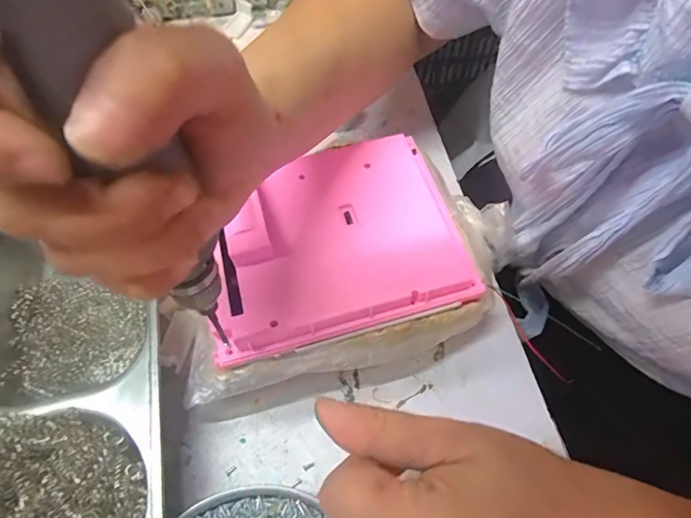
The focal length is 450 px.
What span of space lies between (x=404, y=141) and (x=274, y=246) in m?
0.12

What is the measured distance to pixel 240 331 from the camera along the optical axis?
0.803 ft

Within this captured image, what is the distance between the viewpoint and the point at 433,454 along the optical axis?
170 mm

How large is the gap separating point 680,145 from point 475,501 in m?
0.18

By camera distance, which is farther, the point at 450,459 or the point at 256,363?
the point at 256,363

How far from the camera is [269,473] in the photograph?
26.0 centimetres

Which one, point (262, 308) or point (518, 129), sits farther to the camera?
point (518, 129)

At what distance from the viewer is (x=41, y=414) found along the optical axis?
9.36 inches

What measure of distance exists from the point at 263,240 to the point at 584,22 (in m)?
0.20

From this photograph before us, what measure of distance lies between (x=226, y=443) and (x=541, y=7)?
0.30 metres

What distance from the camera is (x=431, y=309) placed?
265 mm

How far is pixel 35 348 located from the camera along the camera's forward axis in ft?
0.93

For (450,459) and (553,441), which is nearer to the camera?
(450,459)

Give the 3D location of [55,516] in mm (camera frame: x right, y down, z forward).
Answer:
(-139, 123, 214)

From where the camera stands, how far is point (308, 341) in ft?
0.84

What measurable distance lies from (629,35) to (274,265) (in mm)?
209

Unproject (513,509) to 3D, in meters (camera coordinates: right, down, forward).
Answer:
(0.054, 0.081, 0.145)

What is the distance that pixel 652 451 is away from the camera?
1.218 ft

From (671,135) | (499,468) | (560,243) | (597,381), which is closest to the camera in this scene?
(499,468)

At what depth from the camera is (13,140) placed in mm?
104

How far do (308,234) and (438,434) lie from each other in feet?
0.47

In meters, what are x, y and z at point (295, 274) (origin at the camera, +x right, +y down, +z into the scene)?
(-0.030, 0.009, 0.265)

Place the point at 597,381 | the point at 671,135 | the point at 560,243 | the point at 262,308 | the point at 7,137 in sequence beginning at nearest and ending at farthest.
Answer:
the point at 7,137
the point at 671,135
the point at 262,308
the point at 560,243
the point at 597,381
